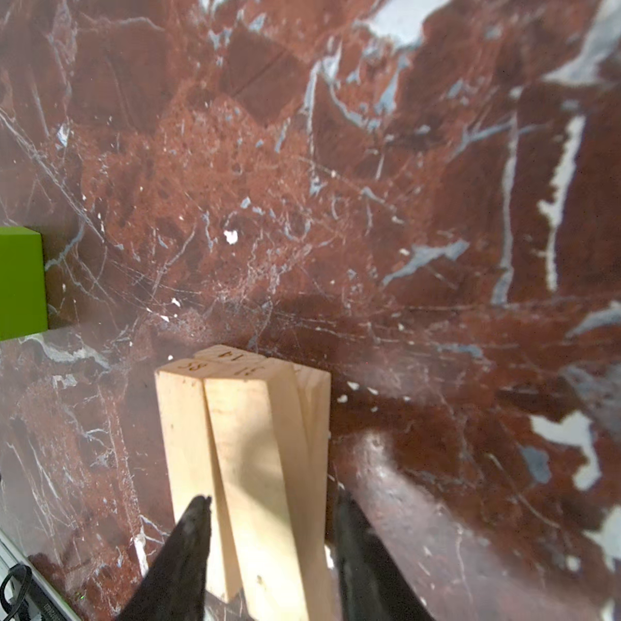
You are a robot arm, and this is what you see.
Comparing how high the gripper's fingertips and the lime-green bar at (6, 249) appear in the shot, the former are lower.
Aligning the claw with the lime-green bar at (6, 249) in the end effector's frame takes 5.9 inches to the left and 1.1 inches up.
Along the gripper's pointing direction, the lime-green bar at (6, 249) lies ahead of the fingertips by 5.4 inches.
